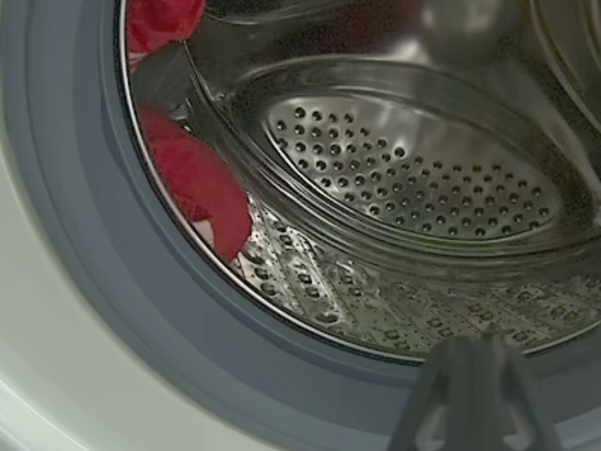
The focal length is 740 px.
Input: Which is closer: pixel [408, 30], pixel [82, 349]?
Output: pixel [82, 349]
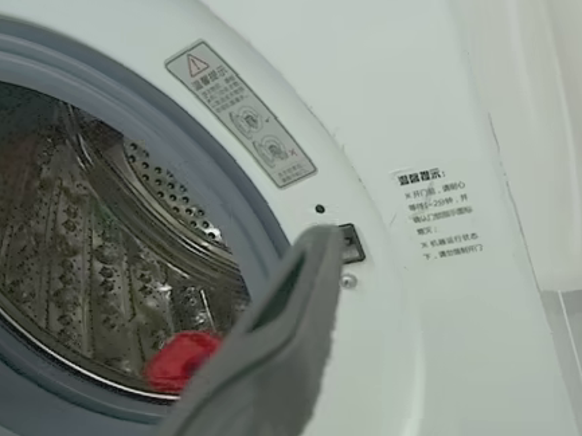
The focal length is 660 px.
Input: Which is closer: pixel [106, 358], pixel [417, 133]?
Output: pixel [417, 133]
